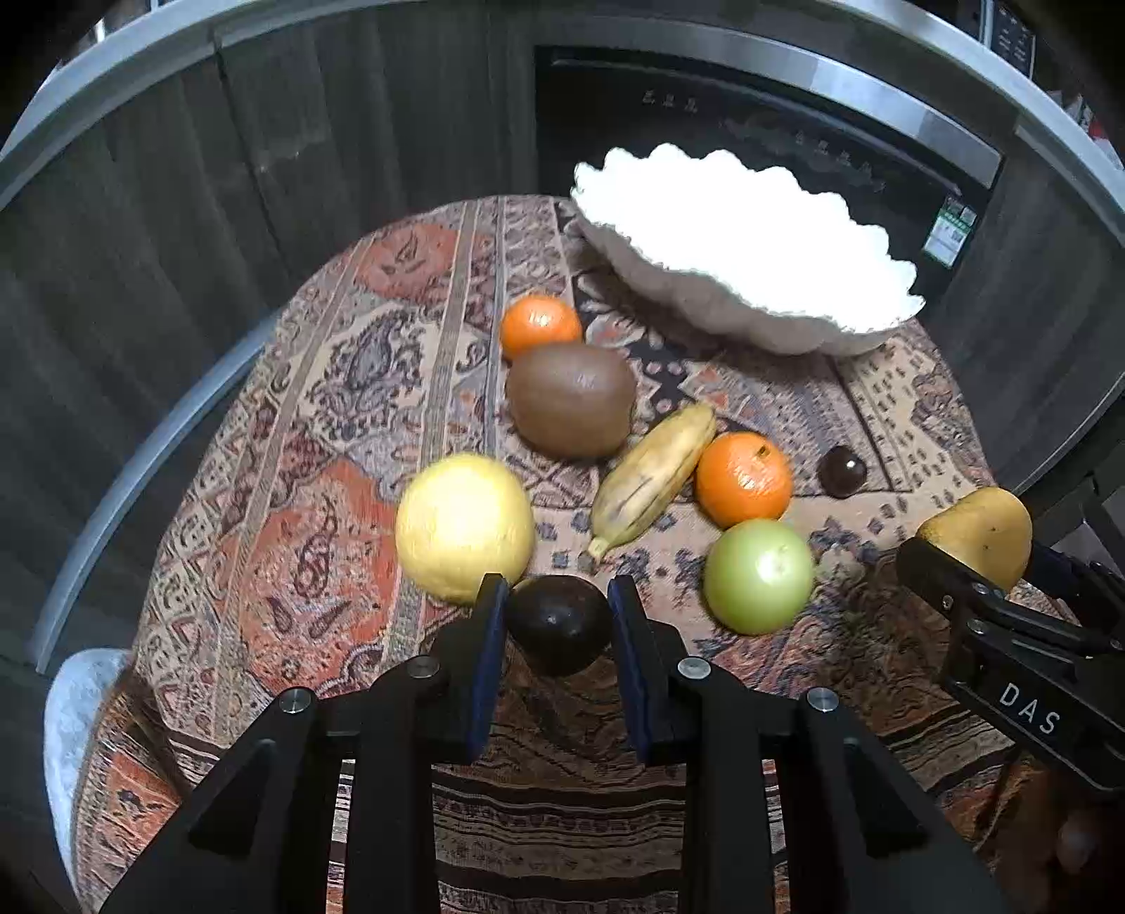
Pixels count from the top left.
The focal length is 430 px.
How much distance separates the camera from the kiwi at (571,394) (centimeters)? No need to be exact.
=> I'd say 19 centimeters.
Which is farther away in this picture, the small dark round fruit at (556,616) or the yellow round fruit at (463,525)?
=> the yellow round fruit
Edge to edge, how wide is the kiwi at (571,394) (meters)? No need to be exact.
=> Around 0.06 meters across.
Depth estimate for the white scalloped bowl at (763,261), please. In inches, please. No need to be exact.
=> 12 inches from the camera.
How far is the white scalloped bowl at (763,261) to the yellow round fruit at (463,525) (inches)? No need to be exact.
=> It's about 13 inches.
